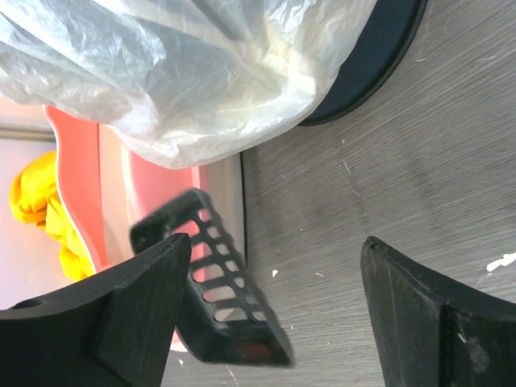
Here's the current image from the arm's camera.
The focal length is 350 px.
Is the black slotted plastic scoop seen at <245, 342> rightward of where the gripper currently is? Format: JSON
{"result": false}
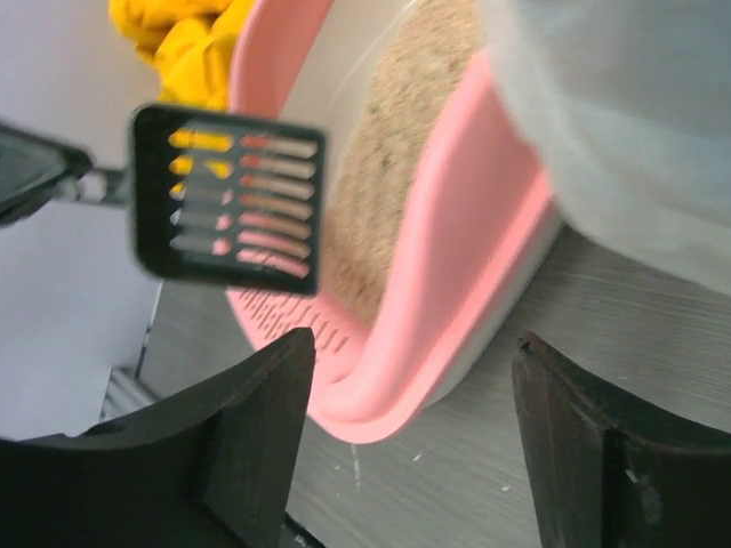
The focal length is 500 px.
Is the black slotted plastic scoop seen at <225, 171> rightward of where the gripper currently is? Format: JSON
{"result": false}
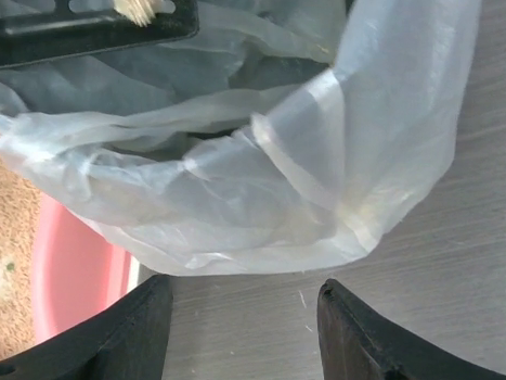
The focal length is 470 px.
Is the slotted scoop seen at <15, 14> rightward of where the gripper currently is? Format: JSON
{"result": false}
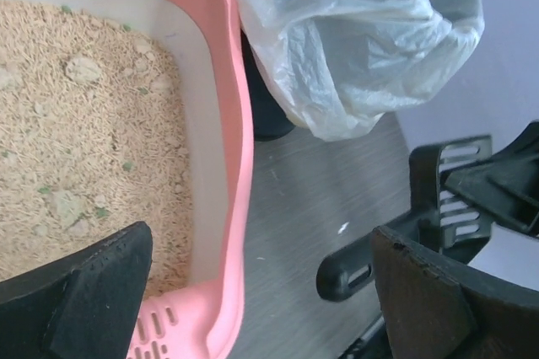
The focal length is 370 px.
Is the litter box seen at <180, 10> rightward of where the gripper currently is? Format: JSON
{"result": false}
